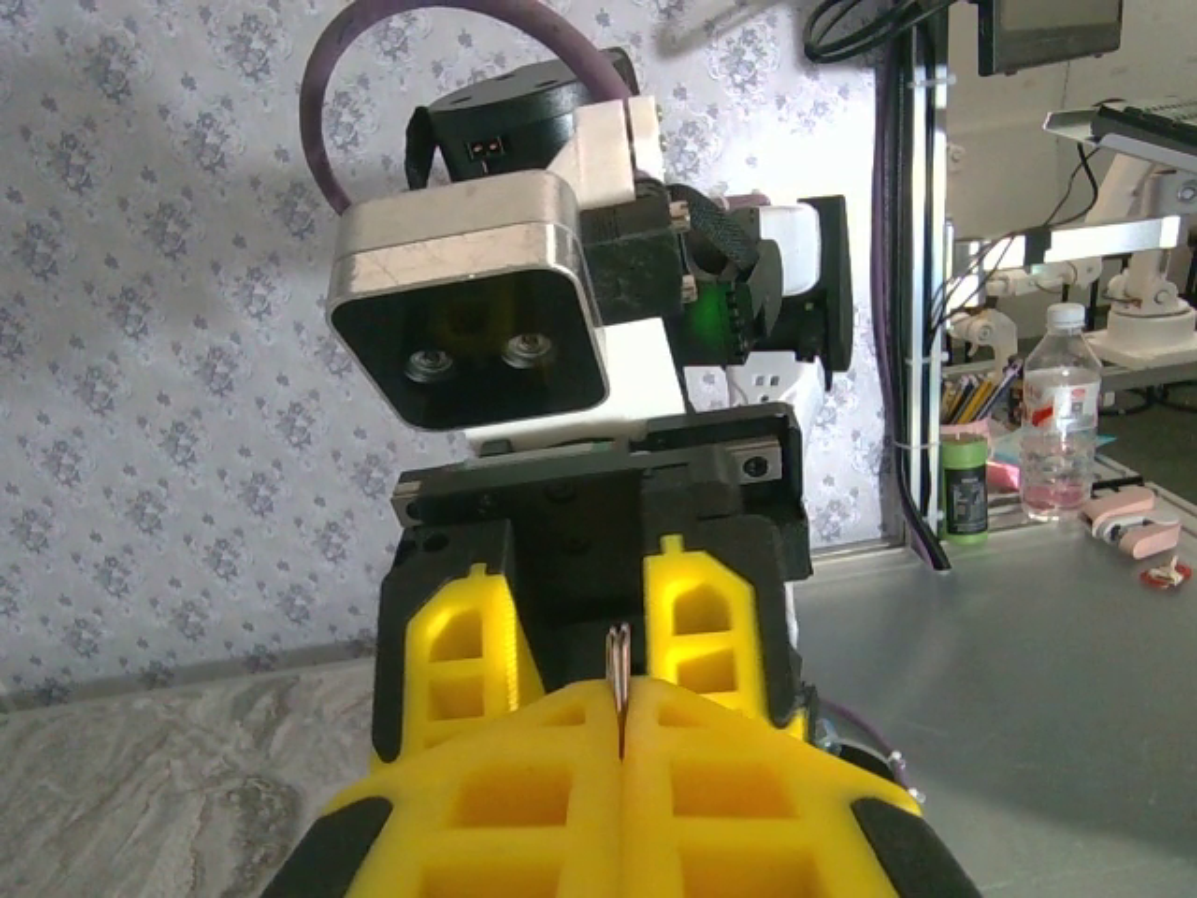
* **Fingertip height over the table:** 357 millimeters
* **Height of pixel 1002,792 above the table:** 0 millimeters
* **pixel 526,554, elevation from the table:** 342 millimeters
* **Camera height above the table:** 424 millimeters
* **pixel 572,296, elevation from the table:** 404 millimeters
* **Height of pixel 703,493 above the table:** 359 millimeters
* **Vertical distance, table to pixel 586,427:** 362 millimeters
